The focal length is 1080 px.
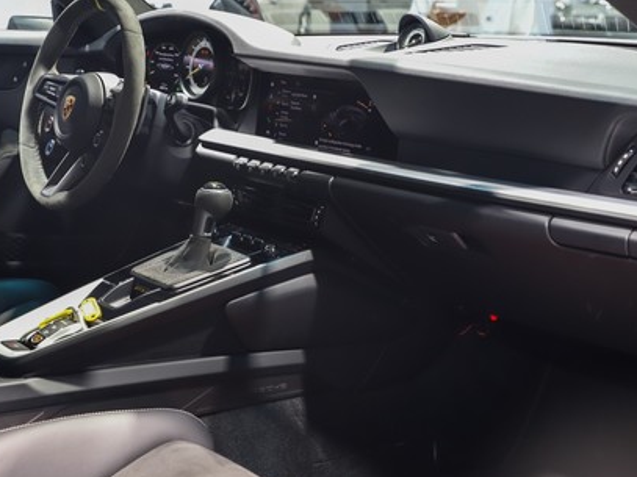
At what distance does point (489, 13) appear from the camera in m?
3.85

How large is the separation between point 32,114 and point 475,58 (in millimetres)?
1034

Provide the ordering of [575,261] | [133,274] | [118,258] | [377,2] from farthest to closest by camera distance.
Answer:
1. [377,2]
2. [118,258]
3. [133,274]
4. [575,261]

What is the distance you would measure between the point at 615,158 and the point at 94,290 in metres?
1.18

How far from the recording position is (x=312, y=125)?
8.15 ft

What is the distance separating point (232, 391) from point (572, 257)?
0.85 m

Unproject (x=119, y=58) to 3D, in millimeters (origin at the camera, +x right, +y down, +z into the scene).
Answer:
(-521, -472, 2809)

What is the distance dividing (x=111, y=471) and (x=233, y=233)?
1.00 m

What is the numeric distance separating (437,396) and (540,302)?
1.92 feet

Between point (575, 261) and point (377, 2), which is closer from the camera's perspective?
point (575, 261)

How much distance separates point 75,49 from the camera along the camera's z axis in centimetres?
299

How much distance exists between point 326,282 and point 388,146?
36cm

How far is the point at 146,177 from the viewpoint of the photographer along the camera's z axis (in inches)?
100

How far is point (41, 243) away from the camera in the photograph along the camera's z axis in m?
3.01

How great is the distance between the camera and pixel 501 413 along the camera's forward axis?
9.13 feet

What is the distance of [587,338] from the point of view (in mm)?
2318

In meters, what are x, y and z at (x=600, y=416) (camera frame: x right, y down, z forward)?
(0.68, 0.43, 2.67)

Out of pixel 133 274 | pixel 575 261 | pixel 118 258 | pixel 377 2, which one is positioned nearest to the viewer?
pixel 575 261

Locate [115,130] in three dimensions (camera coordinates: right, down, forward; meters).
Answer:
(-0.42, -0.22, 2.21)

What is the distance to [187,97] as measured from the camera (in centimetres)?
265

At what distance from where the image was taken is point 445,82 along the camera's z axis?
212 centimetres

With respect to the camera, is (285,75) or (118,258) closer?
(285,75)

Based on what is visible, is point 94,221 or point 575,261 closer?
point 575,261
